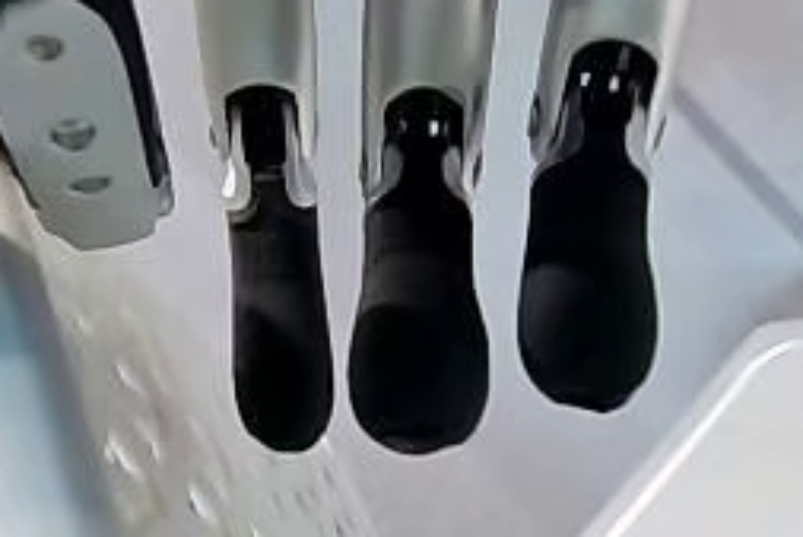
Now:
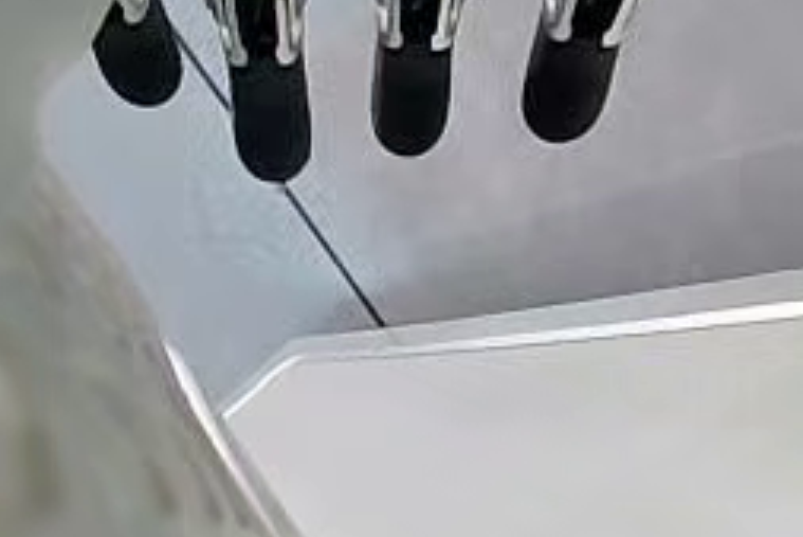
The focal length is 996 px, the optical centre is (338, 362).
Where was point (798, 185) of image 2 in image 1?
out of view
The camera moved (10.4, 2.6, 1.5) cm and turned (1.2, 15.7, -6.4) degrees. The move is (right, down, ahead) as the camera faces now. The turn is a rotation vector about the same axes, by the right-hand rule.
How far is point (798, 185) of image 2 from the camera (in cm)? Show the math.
Match in image 1: out of view, so can't triangulate
Estimated depth ≈ 35.1 cm
